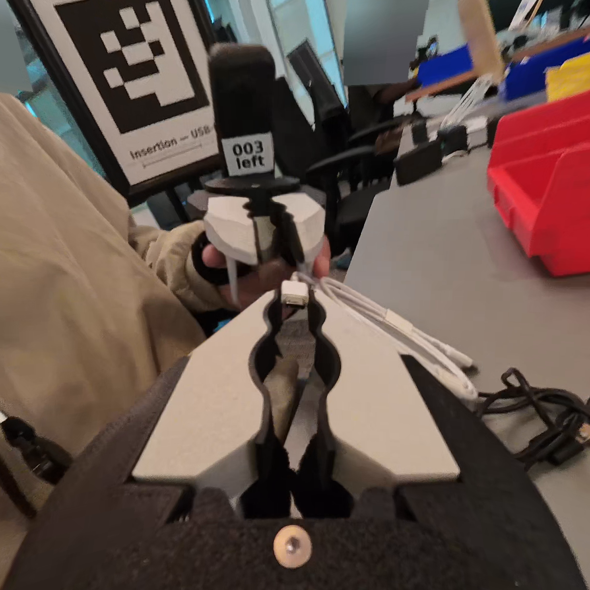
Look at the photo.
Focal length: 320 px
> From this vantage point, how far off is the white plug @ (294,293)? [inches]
Somewhere near 5.4 inches.
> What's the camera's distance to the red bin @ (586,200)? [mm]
About 231 millimetres.
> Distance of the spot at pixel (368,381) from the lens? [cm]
Depth: 8.4 centimetres.
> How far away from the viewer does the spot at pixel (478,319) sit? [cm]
The spot at pixel (478,319) sits about 25.8 centimetres away.
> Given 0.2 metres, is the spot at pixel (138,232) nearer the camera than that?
Nope
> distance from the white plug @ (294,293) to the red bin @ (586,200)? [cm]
About 23.5 centimetres, straight-line.
